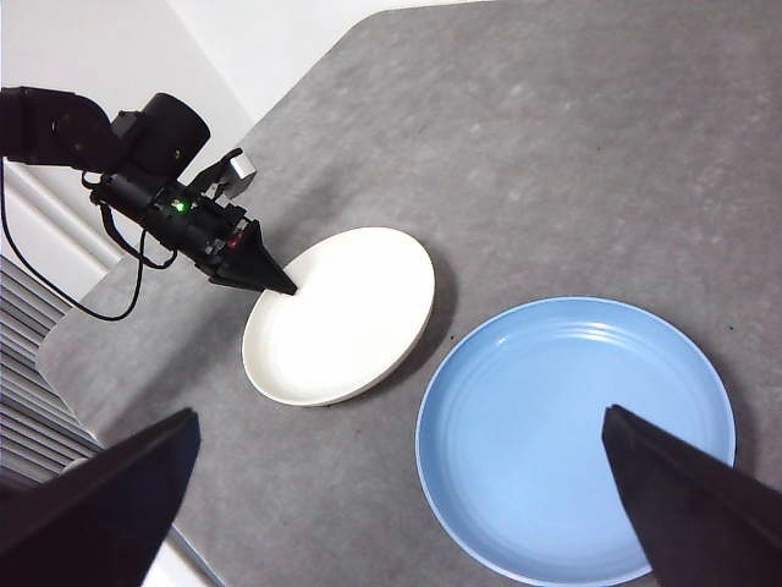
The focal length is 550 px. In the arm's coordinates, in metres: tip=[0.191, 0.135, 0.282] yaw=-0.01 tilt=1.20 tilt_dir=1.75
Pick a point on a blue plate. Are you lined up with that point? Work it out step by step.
Blue plate: at (574, 433)
Going straight down, the gripper lands: below the picture
Error right in the picture ≈ 0.010 m
Error up in the picture ≈ 0.128 m
Picture right, in the arm's axes = (cos(yaw), sin(yaw)) = (cos(-0.01), sin(-0.01)) = (1.000, -0.010)
Picture up, in the arm's axes = (-sin(yaw), cos(yaw)) = (0.010, 1.000)
Move = error right × picture right + error up × picture up = 0.010 × (1.000, -0.010) + 0.128 × (0.010, 1.000) = (0.011, 0.128) m
Target = tip + move = (0.191, 0.135) + (0.011, 0.128) = (0.202, 0.263) m
Length of the move = √(0.011² + 0.128²) = 0.128 m
Lined up (within 0.02 m)? 0.128 ≥ 0.02, so no
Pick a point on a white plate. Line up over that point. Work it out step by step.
White plate: at (348, 312)
Going straight down, the gripper lands: below the picture
Error right in the picture ≈ -0.164 m
Error up in the picture ≈ 0.286 m
Picture right, in the arm's axes = (cos(yaw), sin(yaw)) = (cos(-0.01), sin(-0.01)) = (1.000, -0.010)
Picture up, in the arm's axes = (-sin(yaw), cos(yaw)) = (0.010, 1.000)
Move = error right × picture right + error up × picture up = -0.164 × (1.000, -0.010) + 0.286 × (0.010, 1.000) = (-0.161, 0.288) m
Target = tip + move = (0.191, 0.135) + (-0.161, 0.288) = (0.030, 0.423) m
Length of the move = √((-0.161)² + 0.288²) = 0.330 m
Lined up before moving (within 0.02 m)? 0.330 ≥ 0.02, so no
